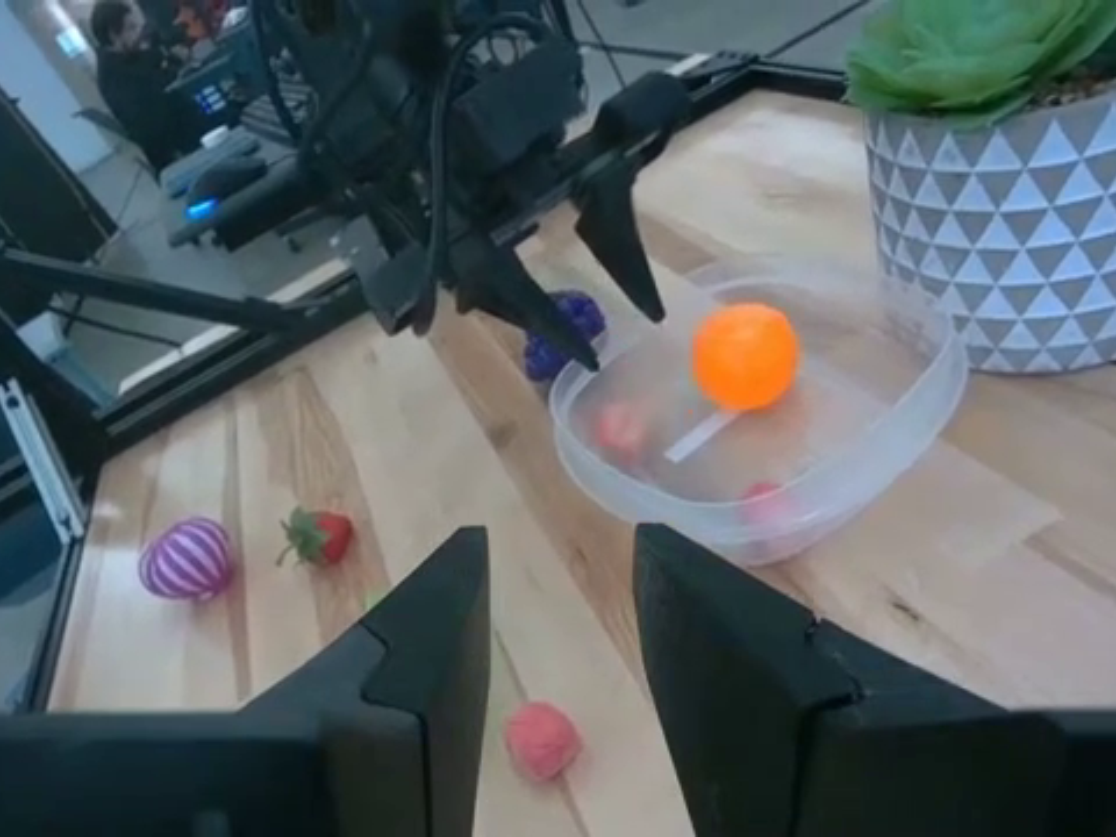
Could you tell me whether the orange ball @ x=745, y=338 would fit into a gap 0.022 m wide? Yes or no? No
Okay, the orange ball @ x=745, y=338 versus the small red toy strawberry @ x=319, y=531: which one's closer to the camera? orange ball
